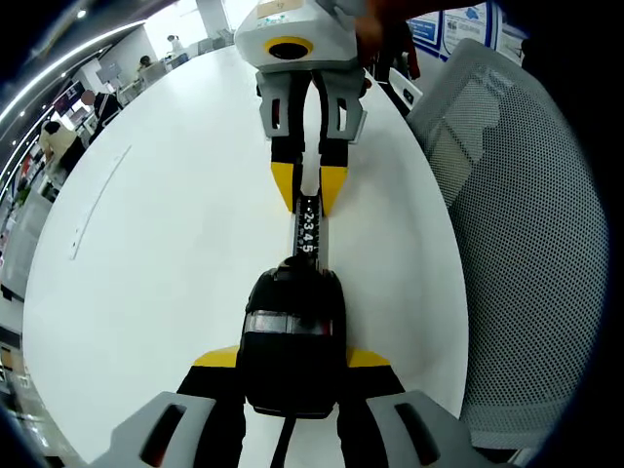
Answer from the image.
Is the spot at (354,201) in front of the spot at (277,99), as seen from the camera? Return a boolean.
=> False
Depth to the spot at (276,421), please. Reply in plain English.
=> In this image, the depth of the spot at (276,421) is roughly 12.0 cm.
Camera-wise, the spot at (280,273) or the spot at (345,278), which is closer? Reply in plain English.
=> Depth-wise, of the spot at (280,273) and the spot at (345,278), the nearer is the spot at (280,273).
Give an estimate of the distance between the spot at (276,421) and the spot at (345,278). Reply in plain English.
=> Measured point to point, the spot at (276,421) and the spot at (345,278) are 13.4 cm apart.
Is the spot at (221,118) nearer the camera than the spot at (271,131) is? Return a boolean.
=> False
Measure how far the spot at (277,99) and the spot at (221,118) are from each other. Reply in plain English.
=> The distance of the spot at (277,99) from the spot at (221,118) is about 23.2 cm.
